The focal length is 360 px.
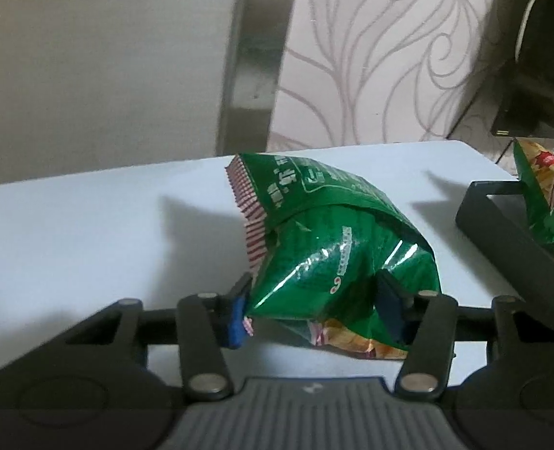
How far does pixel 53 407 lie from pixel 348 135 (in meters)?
0.534

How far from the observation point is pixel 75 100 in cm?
29.2

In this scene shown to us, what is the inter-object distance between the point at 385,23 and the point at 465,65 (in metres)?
0.215

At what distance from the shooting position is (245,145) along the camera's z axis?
39.5 cm

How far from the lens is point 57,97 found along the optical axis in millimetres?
282

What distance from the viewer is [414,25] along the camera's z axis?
1.458ft

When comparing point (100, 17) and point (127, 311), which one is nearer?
point (127, 311)

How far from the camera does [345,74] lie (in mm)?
460

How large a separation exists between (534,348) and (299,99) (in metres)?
0.444

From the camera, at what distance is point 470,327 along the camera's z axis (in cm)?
8.6

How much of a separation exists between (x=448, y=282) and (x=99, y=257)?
0.229m

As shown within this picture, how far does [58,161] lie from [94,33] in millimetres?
135

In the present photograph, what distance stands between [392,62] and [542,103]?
0.405 m

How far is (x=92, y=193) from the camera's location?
0.796 ft

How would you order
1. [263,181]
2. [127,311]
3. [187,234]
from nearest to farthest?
1. [127,311]
2. [263,181]
3. [187,234]

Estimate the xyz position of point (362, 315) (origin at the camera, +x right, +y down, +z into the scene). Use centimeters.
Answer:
(3.5, 3.8, 14.3)

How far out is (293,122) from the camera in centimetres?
47.9

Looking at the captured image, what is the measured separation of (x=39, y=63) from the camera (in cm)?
25.2

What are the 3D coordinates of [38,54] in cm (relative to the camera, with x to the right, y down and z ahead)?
(-22.3, -14.6, 24.6)

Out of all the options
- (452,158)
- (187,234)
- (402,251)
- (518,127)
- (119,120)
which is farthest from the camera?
(518,127)

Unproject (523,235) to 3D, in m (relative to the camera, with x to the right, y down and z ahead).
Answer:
(0.178, 0.012, 0.218)

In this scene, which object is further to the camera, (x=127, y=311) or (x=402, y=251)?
(x=402, y=251)

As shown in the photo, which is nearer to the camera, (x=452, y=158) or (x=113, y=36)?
(x=113, y=36)
